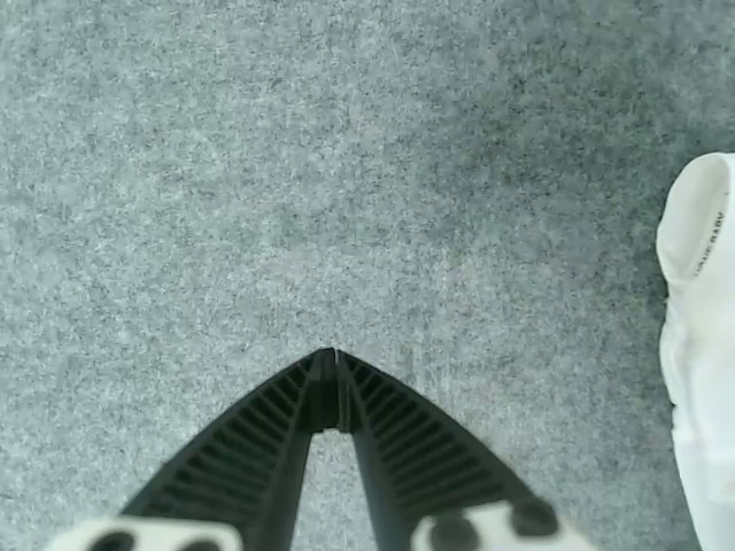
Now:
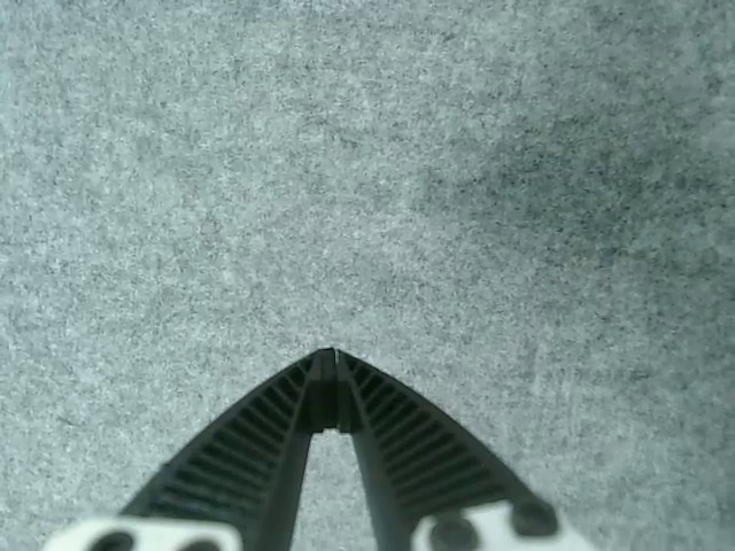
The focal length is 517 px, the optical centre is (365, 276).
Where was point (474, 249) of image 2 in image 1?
[339, 272]
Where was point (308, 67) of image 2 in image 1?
[154, 129]
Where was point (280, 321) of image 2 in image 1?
[179, 370]
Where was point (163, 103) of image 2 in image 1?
[29, 186]
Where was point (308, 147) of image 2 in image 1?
[170, 204]
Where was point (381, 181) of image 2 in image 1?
[243, 224]
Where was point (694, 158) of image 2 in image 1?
[514, 157]
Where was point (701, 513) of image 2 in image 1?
[585, 474]
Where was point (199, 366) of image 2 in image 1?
[113, 424]
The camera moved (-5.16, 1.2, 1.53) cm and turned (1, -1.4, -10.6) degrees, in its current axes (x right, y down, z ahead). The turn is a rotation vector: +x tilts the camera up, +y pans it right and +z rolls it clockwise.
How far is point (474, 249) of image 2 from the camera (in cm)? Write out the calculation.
Match in image 1: (339, 272)
Lens distortion: small
Without the rotation = (339, 272) rotated by (-1, 1.4, 10.6) degrees = (352, 277)
Disparity in x = 352 - 474 = -122 px
Pixels from centre = 352 - 365 = -13 px
Depth = (focal length × move right - pixels from centre × move ahead) / disparity = (517 × (-5.16) - (-13) × 1.53) / (-122) = (-2667.72 - (-19.89)) / (-122) = -2647.83 / (-122) = 21.7 cm
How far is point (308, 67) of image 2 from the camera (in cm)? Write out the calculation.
Match in image 1: (154, 129)
Lens distortion: small
Without the rotation = (154, 129) rotated by (-1, 1.4, 10.6) degrees = (199, 105)
Disparity in x = 199 - 308 = -109 px
Pixels from centre = 199 - 365 = -166 px
Depth = (focal length × move right - pixels from centre × move ahead) / disparity = (517 × (-5.16) - (-166) × 1.53) / (-109) = (-2667.72 - (-253.98)) / (-109) = -2413.74 / (-109) = 22.1 cm
